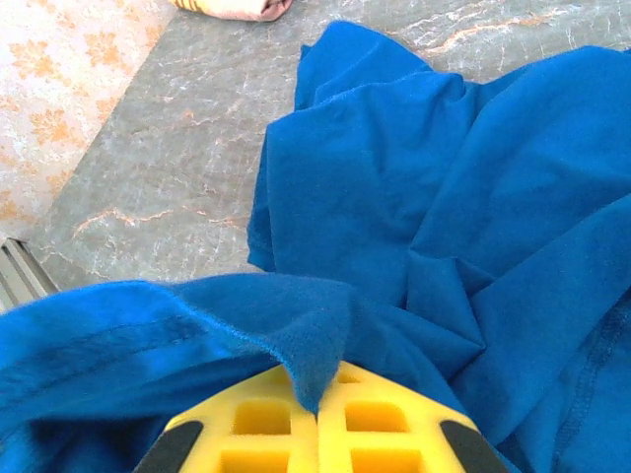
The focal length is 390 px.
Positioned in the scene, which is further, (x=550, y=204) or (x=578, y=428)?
(x=550, y=204)

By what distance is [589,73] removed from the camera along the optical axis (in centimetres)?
24.5

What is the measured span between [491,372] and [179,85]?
0.495 metres

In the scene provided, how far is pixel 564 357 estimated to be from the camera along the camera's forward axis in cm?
18.2

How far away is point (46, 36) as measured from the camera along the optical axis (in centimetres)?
52.5

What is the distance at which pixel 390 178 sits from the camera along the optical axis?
0.951ft

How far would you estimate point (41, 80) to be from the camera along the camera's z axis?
0.540 metres

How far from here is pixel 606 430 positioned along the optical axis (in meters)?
0.189

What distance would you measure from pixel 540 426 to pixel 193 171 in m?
0.390

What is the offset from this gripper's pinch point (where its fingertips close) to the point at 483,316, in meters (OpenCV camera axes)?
(0.095, 0.014, 0.131)

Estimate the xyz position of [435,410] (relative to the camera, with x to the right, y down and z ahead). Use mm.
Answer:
(20, 31, 66)

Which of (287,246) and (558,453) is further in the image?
(287,246)

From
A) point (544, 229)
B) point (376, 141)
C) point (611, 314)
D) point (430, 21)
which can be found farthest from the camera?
point (430, 21)

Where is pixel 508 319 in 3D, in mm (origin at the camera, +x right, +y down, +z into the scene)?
(103, 47, 208)

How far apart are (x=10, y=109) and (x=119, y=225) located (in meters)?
0.250

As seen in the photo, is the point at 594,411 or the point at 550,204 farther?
the point at 550,204

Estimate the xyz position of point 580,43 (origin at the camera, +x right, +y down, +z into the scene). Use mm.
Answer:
(193, -140, 282)

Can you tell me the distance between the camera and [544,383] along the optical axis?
0.592ft

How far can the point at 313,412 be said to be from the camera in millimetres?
66

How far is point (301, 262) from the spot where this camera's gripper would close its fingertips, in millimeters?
216

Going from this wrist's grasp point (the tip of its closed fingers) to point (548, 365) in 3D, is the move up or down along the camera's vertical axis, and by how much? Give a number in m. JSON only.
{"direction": "down", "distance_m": 0.028}

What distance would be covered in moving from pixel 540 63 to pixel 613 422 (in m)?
0.221

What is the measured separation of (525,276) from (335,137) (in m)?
0.164

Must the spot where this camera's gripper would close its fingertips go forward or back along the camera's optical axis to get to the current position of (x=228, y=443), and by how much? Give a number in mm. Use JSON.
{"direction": "back", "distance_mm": 35}

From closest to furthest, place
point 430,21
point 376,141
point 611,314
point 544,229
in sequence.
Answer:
point 611,314 → point 544,229 → point 376,141 → point 430,21

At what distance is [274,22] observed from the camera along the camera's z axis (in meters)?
0.459

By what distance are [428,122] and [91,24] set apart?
54.3 centimetres
